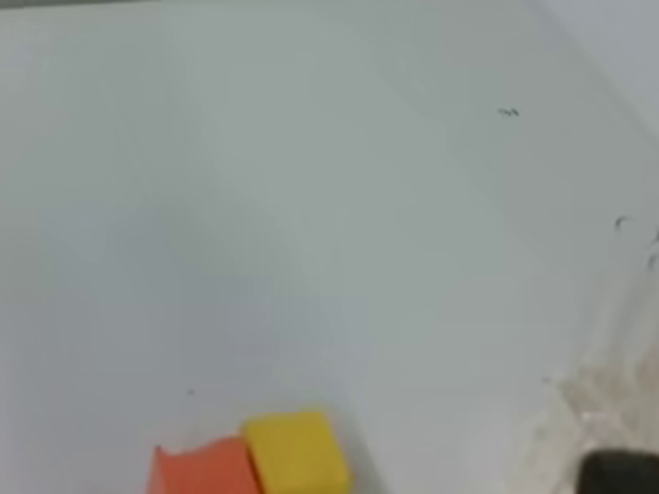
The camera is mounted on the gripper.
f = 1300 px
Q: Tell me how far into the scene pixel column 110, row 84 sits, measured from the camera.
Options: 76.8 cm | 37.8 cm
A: 76.8 cm
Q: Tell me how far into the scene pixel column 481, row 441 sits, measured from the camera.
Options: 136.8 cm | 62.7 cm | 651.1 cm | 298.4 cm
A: 62.7 cm
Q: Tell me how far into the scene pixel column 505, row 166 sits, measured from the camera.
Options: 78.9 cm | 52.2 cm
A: 78.9 cm
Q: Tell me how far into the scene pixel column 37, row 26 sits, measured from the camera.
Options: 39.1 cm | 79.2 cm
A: 79.2 cm
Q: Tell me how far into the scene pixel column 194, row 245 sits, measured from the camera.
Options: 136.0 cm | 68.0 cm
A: 68.0 cm
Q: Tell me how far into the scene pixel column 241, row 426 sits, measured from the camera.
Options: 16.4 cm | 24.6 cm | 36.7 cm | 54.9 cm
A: 54.9 cm
